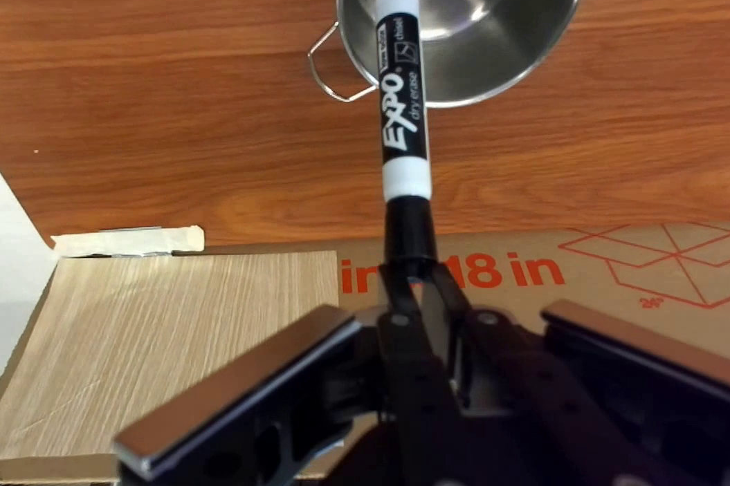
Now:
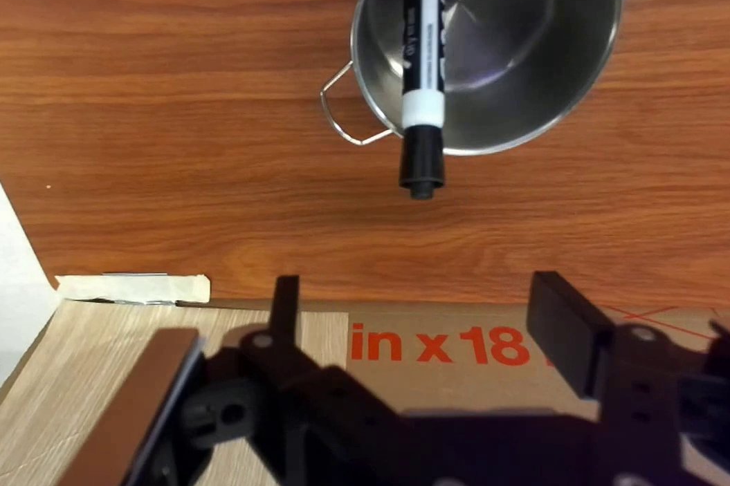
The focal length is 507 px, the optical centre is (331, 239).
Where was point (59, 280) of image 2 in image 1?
[55, 239]
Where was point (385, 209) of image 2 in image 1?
[367, 154]
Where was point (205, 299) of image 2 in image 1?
[200, 248]
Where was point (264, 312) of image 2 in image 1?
[258, 256]
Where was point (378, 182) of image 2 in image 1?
[360, 129]
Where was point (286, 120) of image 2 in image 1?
[269, 74]
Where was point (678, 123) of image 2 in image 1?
[635, 59]
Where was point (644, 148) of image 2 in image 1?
[605, 84]
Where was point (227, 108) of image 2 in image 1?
[211, 65]
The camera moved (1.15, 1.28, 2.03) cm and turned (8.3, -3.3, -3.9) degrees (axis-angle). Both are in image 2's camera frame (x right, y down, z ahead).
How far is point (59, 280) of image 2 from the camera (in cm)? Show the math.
Same point in image 1: (55, 239)
Lens distortion: small
With the camera's turn undone = (55, 239) rotated by (-8.3, 3.3, 3.9) degrees = (88, 294)
Shift in x = 88 - 59 = 29 px
Pixels from centre = 88 - 331 = -243 px
Depth = (focal length · move right - pixels from centre · move ahead) / shift = (507 · 1.15 - (-243) · 2.03) / 29 = (583.05 - (-493.29)) / 29 = 1076.34 / 29 = 37.1 cm
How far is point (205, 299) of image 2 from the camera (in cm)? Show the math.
Same point in image 1: (200, 248)
Lens distortion: small
With the camera's turn undone = (200, 248) rotated by (-8.3, 3.3, 3.9) degrees = (227, 314)
Shift in x = 227 - 205 = 22 px
Pixels from centre = 227 - 331 = -104 px
Depth = (focal length · move right - pixels from centre · move ahead) / shift = (507 · 1.15 - (-104) · 2.03) / 22 = (583.05 - (-211.12)) / 22 = 794.17 / 22 = 36.1 cm
